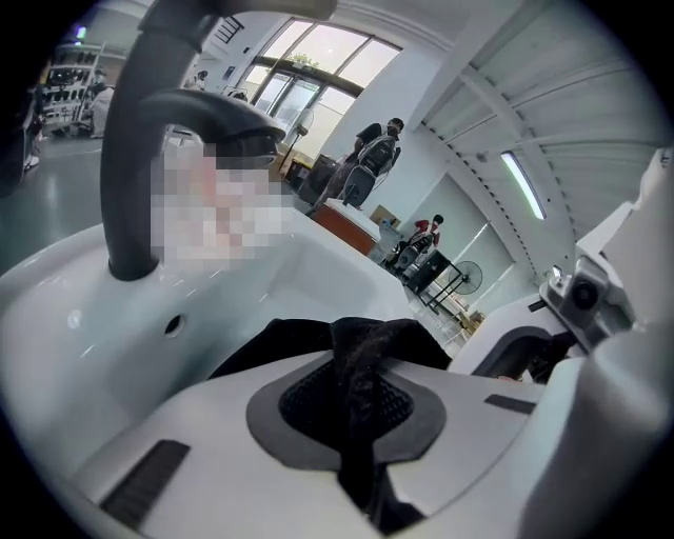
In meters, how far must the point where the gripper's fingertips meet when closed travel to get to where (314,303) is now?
0.224

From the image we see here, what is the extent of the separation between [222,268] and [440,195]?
3987 millimetres

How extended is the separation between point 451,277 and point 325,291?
143.52 inches

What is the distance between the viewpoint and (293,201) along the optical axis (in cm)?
235.1

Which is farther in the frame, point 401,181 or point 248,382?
point 401,181

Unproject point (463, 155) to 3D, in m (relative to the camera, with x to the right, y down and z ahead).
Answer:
(2.636, -2.472, 2.411)

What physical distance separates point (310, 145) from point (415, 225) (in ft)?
9.153

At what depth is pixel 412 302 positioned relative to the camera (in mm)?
2952

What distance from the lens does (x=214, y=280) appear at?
12.8cm

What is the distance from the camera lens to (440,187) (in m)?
2.877

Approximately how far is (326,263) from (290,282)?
0.277 ft

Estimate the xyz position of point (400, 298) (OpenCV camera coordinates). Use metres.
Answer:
(0.139, 0.062, 0.347)

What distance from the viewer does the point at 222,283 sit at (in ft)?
0.465

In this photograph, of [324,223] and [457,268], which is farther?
[457,268]

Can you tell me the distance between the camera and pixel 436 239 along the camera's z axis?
3.165 m

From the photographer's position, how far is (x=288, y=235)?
0.271 m

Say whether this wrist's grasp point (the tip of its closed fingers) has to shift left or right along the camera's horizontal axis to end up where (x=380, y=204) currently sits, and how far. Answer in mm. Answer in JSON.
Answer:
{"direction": "right", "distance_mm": 847}

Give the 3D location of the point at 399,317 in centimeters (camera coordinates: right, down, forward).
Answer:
(11.3, 8.8, 28.4)

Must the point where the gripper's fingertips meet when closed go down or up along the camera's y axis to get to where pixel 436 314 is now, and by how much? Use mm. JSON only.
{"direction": "down", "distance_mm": 935}

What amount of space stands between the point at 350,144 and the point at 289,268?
137.62 inches

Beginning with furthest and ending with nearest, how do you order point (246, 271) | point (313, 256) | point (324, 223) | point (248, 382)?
point (324, 223) → point (313, 256) → point (246, 271) → point (248, 382)

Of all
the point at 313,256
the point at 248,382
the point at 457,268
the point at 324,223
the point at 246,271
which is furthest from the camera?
the point at 457,268

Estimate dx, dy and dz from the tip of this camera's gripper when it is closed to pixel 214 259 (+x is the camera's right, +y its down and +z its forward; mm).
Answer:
(-129, -65, 20)

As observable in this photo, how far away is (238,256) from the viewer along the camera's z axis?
0.157 m

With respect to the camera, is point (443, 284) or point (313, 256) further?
point (443, 284)

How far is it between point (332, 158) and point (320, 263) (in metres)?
2.926

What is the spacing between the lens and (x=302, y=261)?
0.313 m
